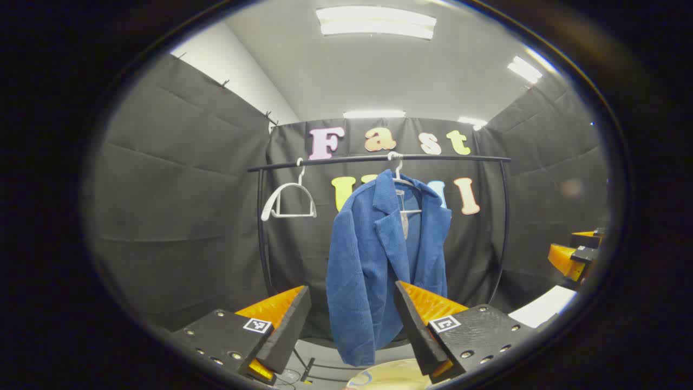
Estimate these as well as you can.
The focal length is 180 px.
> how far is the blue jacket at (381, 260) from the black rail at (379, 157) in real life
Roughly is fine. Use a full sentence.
Going straight from the black rail at (379, 157) to the blue jacket at (381, 260) covers 34 centimetres.
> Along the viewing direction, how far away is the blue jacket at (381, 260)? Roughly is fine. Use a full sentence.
The scene depth at the blue jacket at (381, 260) is 39 centimetres.
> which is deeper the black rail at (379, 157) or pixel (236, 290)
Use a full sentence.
In terms of distance to the camera, between the black rail at (379, 157) and pixel (236, 290) the larger belongs to pixel (236, 290).
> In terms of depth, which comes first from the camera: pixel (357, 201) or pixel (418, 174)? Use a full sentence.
Looking at pixel (357, 201) and pixel (418, 174), what sits nearer the lens is pixel (357, 201).
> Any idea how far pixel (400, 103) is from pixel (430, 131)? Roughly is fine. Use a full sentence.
The Euclidean distance from pixel (400, 103) to pixel (430, 131) measures 163 centimetres.
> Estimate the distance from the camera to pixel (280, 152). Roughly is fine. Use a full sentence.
In camera coordinates, pixel (280, 152) has a depth of 129 centimetres.
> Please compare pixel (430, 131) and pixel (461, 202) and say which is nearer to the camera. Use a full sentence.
Weighing pixel (430, 131) against pixel (461, 202) for camera distance, the nearer is pixel (461, 202).
